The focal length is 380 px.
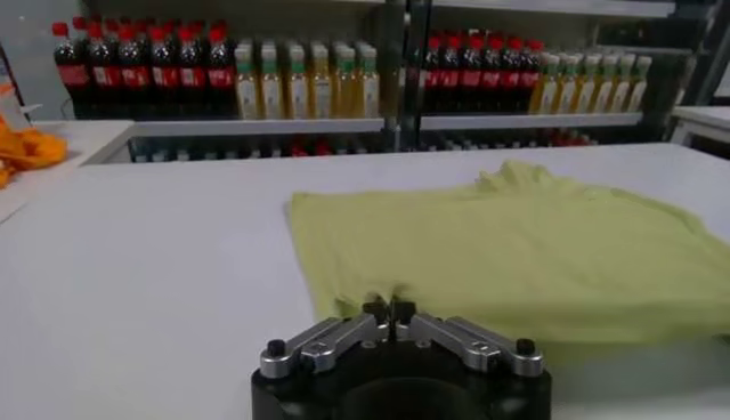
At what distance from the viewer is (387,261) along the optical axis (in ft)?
1.277

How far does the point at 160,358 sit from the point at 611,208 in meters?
0.567

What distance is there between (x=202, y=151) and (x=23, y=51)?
0.482 meters

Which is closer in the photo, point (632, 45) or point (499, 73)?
point (499, 73)

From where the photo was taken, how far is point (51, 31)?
0.909 m

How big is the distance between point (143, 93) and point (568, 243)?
1059 millimetres

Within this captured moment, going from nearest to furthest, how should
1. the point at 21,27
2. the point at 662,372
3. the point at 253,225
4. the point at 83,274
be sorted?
the point at 662,372, the point at 83,274, the point at 253,225, the point at 21,27

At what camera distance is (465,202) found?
0.511m

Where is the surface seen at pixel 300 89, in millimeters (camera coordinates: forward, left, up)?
(1077, 185, 361)

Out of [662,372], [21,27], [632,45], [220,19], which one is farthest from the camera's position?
[632,45]

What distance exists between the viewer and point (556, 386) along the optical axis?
0.272 m

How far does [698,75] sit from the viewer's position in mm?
2190

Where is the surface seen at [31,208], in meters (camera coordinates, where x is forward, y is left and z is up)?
(0.461, 0.413, 0.009)

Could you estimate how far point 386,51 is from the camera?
1097 millimetres

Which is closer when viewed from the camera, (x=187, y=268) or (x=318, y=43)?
(x=187, y=268)

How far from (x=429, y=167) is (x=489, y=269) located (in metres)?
0.289

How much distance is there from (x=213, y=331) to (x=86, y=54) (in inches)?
38.90

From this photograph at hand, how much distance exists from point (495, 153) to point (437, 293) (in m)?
0.457

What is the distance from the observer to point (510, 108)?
1263mm

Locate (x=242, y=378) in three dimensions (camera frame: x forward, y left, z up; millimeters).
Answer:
(267, 88, -116)

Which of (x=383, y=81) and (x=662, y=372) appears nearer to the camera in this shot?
(x=662, y=372)

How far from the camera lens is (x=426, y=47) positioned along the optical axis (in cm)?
100.1

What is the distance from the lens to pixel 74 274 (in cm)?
35.5
